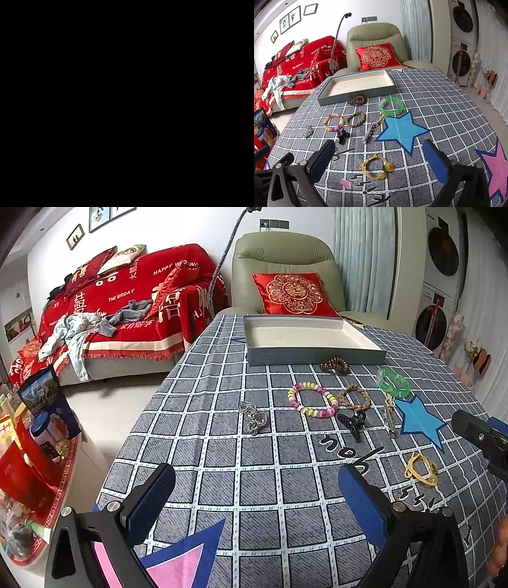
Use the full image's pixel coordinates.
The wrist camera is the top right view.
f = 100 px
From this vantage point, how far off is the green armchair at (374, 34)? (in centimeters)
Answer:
110.8 cm
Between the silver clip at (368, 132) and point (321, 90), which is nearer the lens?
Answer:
the silver clip at (368, 132)
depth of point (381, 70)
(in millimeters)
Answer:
519 mm
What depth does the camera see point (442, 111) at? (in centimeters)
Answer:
27.8 cm
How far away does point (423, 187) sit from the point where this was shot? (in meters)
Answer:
0.122 m
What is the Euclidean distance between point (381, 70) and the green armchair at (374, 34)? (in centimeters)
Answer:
93.3 cm
